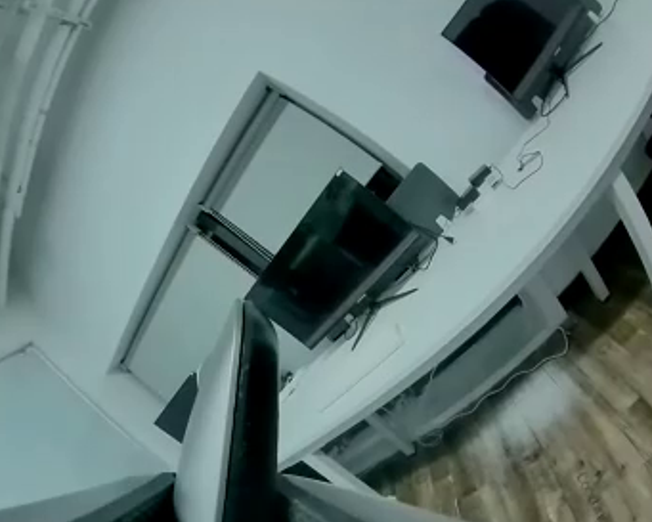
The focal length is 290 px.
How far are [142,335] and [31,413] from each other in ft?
2.98

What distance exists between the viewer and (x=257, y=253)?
154.5cm

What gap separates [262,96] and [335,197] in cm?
74.7

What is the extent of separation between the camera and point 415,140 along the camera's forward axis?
1203 millimetres

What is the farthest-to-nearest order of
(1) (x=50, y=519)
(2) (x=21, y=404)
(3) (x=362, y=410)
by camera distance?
(2) (x=21, y=404) → (3) (x=362, y=410) → (1) (x=50, y=519)

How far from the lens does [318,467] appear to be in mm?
853

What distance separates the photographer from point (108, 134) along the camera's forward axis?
4.158ft

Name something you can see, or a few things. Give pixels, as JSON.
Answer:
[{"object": "slim white-and-grey computer mouse", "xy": [224, 412]}]

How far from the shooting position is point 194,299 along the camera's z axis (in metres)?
1.54

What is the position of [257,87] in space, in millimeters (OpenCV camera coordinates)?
(-255, -793, 1260)

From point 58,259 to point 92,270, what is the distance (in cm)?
34.9

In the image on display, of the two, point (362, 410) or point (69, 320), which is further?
point (69, 320)

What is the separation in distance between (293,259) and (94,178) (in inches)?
49.82

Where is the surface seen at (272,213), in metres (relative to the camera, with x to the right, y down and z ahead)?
(-0.259, -0.246, 1.486)

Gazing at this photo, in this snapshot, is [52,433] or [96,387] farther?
[96,387]

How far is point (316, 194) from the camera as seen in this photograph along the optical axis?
1458mm

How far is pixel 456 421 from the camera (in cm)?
134.6

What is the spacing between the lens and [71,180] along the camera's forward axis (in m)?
1.32
